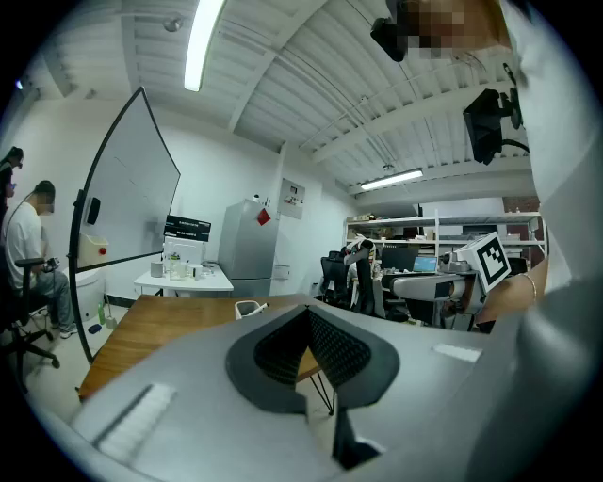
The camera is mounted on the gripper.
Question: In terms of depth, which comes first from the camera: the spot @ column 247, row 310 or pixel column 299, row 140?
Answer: Between the spot @ column 247, row 310 and pixel column 299, row 140, the one closer to the camera is the spot @ column 247, row 310.

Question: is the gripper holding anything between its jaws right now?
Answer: No, there's nothing gripped between the jaws.

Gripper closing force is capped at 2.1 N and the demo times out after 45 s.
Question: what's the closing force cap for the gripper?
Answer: The closing force is capped at 2.1 N.

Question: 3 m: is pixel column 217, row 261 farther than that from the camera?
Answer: no

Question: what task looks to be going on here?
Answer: Handling a hand-held gripper near a table

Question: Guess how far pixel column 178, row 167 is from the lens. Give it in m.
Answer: Along the camera's viewing axis, pixel column 178, row 167 is 1.41 m out.

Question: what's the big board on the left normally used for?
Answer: It's a whiteboard, used for writing and drawing with dry-erase markers.

